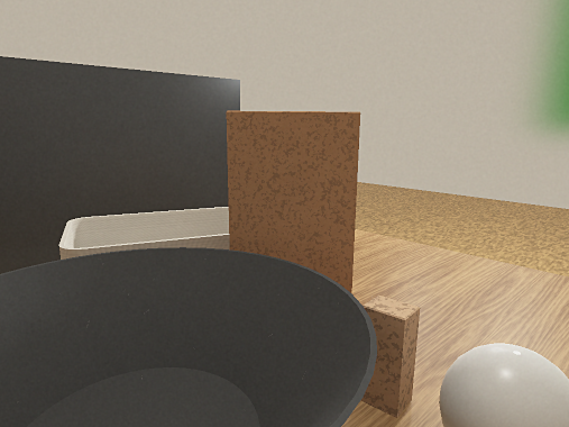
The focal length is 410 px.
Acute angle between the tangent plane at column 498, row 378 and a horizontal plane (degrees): 36°
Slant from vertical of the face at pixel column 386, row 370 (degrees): 0°
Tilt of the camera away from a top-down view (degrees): 78°
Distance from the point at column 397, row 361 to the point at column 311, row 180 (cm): 17 centimeters
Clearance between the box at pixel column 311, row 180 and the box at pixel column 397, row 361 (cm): 10 centimeters
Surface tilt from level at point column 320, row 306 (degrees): 53°
